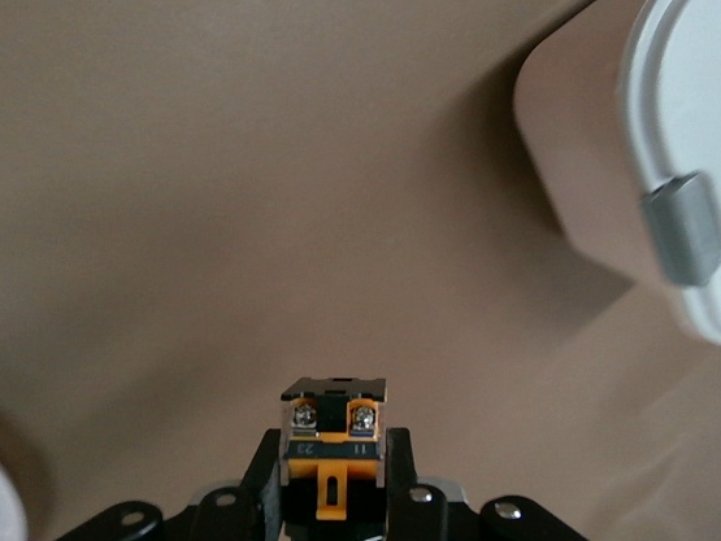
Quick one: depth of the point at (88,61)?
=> Maybe 28.7 centimeters.
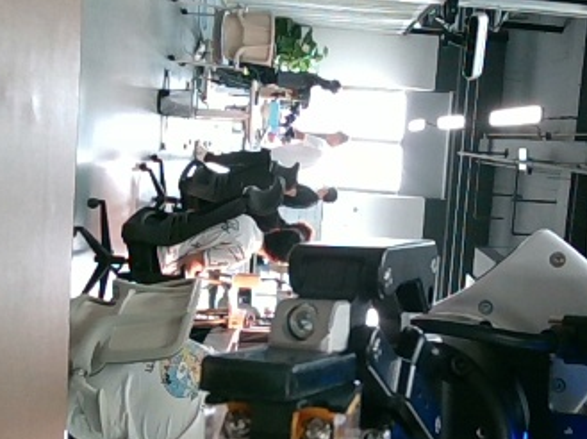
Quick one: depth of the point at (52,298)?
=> Maybe 125.6 centimeters.
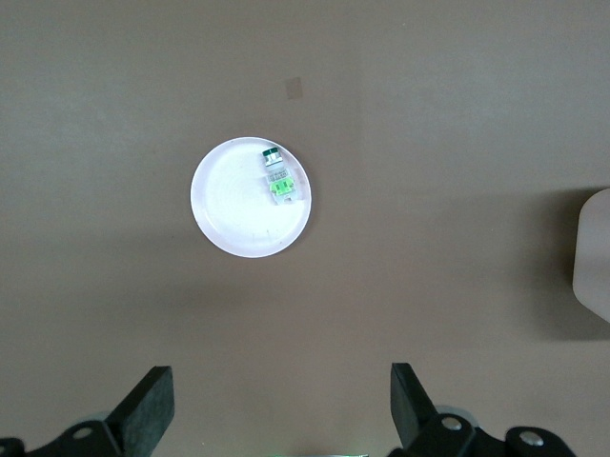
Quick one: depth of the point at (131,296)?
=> Maybe 61.9 centimeters.
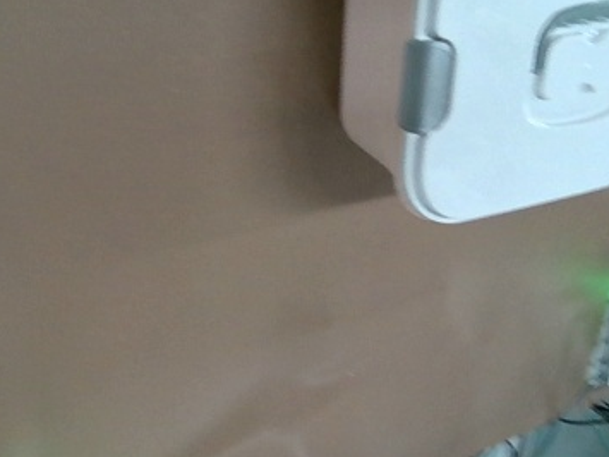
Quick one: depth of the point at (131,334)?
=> Maybe 63.4 centimeters.
